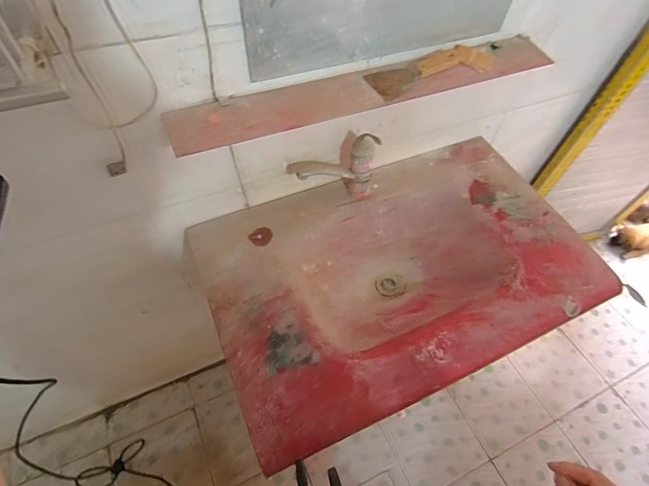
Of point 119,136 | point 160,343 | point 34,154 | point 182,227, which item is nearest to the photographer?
point 119,136

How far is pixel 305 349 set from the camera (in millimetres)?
620

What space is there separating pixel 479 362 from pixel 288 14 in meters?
0.655

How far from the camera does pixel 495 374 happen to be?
1409 millimetres

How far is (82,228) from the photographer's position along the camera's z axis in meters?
1.165

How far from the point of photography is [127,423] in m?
1.213

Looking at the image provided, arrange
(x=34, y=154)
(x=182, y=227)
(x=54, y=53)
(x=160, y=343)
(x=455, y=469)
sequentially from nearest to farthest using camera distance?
(x=54, y=53) → (x=182, y=227) → (x=34, y=154) → (x=455, y=469) → (x=160, y=343)

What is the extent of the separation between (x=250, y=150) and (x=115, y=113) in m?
0.234

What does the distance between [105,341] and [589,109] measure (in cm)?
174.8

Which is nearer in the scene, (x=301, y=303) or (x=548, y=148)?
(x=301, y=303)

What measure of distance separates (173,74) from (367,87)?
0.309 metres

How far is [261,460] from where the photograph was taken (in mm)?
525

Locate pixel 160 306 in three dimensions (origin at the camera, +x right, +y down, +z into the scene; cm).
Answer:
(-63.7, 24.7, 135.6)

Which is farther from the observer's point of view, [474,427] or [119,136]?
[474,427]

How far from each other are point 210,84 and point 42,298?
37.33 inches

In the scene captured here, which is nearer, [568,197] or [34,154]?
[34,154]

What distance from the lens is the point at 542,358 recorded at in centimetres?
145.1

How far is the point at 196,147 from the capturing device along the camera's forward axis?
516mm

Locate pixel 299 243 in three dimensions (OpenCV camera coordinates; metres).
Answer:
(-0.055, 0.001, 0.760)

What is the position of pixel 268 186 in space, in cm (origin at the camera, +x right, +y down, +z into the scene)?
(-12.2, -12.2, 76.0)

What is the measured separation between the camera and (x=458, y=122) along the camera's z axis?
36.82 inches

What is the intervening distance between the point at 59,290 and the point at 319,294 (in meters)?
0.900

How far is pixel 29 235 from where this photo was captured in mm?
1038
